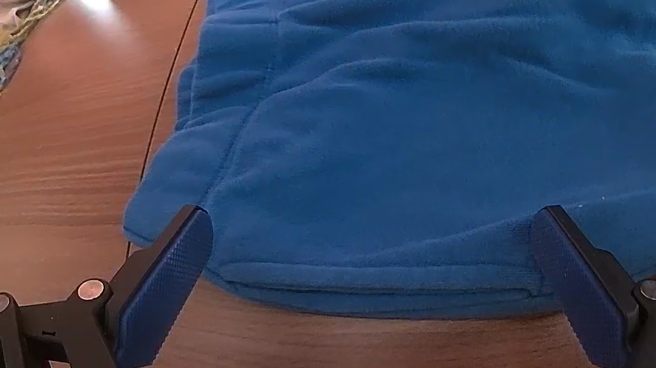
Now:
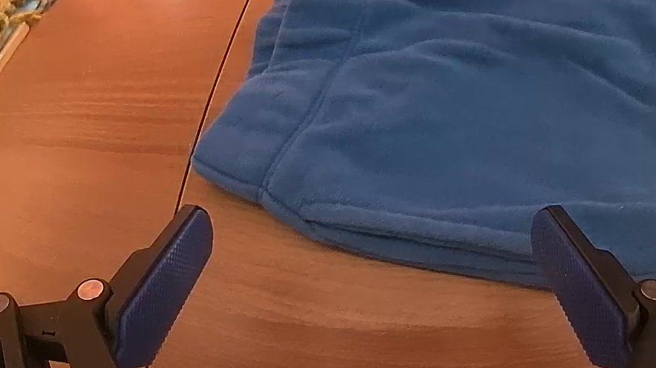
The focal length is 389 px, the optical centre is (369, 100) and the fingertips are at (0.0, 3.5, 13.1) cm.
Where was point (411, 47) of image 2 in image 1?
[322, 76]
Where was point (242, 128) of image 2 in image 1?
[160, 192]
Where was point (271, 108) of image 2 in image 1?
[185, 167]
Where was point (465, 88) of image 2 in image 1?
[383, 114]
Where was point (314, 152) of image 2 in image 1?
[227, 208]
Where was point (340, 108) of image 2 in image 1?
[251, 156]
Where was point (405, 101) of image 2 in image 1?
[318, 138]
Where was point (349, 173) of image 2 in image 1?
[265, 226]
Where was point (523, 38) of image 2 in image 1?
[444, 42]
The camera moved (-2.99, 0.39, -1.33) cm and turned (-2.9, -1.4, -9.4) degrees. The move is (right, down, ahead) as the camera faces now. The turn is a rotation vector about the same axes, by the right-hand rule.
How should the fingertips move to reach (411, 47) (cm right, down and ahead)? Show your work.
Same point in image 1: (322, 76)
Lens distortion: small
Without the rotation = (322, 76) rotated by (2.9, 1.4, 9.4) degrees = (338, 50)
Parallax in x = 338 − 411 = -73 px
Pixels from centre = 338 − 369 = -31 px
Depth = (focal length × move right − pixels from centre × move ahead) / parallax = (389 × (-2.99) − (-31) × (-1.33)) / (-73) = (-1163.11 − 41.23) / (-73) = -1204.34 / (-73) = 16.5 cm
Right of the camera = (x − centre x) × depth / focal length = (411 − 369) × 16.5 / 389 = 1.8 cm
Down from the camera = (y − centre y) × depth / focal length = (47 − 100) × 16.5 / 389 = -2.2 cm
Offset = (right, down, depth) − fingertips = (1.8, -2.2, 16.5) − (0.0, 3.5, 13.1) = (1.8, -5.7, 3.4) cm
Would closing now pinch that exact spot? no
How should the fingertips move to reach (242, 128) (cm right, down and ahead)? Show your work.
Same point in image 1: (160, 192)
Lens distortion: too large to triangulate
Depth ≈ 14.7 cm
Right of the camera ≈ -5.0 cm
Down from the camera ≈ 1.1 cm
Offset = (right, down, depth) − fingertips = (-5.0, 1.1, 14.7) − (0.0, 3.5, 13.1) = (-5.0, -2.4, 1.6) cm
Would closing now pinch that exact spot? no
